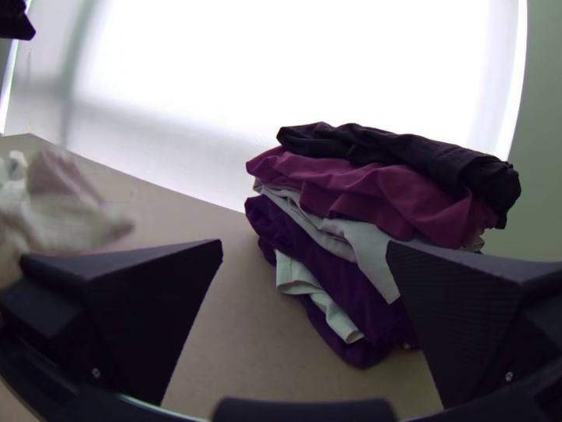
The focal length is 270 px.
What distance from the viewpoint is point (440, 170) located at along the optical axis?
0.660 ft

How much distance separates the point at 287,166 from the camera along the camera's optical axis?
34.2 cm

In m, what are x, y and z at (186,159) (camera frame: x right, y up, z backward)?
(-0.240, 0.126, -0.641)

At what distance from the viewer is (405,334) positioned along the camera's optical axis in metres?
0.232

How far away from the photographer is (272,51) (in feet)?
1.783

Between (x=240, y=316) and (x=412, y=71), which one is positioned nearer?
(x=240, y=316)

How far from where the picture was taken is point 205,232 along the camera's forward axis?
0.444 meters

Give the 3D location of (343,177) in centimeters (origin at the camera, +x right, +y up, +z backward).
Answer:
(6.4, 3.5, -26.9)

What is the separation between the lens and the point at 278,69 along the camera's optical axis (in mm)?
557

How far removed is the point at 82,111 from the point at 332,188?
2.681 feet

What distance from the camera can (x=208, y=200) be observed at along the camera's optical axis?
65.9 centimetres

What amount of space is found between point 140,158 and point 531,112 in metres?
1.129

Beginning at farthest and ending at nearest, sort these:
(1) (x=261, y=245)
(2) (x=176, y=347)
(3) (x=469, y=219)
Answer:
1. (1) (x=261, y=245)
2. (3) (x=469, y=219)
3. (2) (x=176, y=347)

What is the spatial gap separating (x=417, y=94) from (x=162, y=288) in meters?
0.667

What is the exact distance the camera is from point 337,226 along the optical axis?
10.23 inches

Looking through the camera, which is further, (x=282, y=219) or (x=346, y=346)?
(x=282, y=219)

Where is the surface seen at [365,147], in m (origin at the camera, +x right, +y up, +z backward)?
(0.098, 0.073, -0.293)

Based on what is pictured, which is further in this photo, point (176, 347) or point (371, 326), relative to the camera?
point (371, 326)

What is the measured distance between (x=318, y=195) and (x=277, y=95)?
378mm

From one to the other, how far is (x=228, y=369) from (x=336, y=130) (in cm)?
29.9

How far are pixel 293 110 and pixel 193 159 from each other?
0.275m

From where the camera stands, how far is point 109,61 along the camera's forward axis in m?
0.574

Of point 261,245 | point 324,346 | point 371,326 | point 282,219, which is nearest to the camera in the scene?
point 371,326
